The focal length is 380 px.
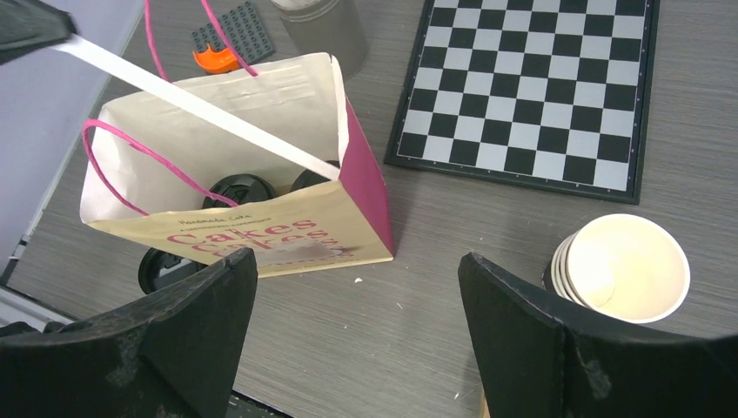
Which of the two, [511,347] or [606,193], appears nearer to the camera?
[511,347]

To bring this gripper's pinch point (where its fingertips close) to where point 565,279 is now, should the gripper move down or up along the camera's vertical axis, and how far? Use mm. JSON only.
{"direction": "down", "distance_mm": 40}

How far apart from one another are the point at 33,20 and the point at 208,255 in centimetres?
24.2

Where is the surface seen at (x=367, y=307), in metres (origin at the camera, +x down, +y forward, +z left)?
(0.125, 0.499, -0.004)

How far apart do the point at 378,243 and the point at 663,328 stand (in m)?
0.339

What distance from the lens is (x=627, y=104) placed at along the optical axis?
0.476 meters

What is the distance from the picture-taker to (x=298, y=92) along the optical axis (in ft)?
1.089

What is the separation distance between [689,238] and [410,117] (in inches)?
14.66

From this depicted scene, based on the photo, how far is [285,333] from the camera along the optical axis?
0.514 m

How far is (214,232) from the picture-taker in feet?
1.047

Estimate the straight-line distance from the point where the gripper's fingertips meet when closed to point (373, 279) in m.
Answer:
0.365

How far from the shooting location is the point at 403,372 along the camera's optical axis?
0.468 m

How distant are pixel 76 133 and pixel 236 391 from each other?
2.025ft

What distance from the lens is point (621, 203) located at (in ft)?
1.514

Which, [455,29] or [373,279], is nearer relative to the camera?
[373,279]

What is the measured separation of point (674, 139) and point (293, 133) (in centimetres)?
47.3

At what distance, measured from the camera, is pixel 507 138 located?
498 mm

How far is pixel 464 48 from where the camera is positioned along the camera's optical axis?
0.547 meters

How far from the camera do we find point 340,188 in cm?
26.5

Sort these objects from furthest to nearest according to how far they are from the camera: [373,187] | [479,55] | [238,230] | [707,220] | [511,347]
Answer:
[479,55] > [707,220] > [373,187] > [238,230] > [511,347]

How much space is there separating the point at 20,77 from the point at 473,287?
2.808 feet

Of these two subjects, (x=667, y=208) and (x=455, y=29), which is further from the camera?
(x=455, y=29)

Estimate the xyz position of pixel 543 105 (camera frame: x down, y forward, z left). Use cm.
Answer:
(-14.4, 49.9, -23.9)

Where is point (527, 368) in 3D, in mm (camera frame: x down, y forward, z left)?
(36, 88, -38)

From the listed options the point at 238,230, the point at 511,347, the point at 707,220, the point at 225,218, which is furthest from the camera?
the point at 707,220

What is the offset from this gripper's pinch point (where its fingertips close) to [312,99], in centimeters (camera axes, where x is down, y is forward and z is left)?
(-12.1, 19.2, 4.4)

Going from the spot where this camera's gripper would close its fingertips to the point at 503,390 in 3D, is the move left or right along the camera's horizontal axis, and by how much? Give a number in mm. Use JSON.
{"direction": "right", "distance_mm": 41}
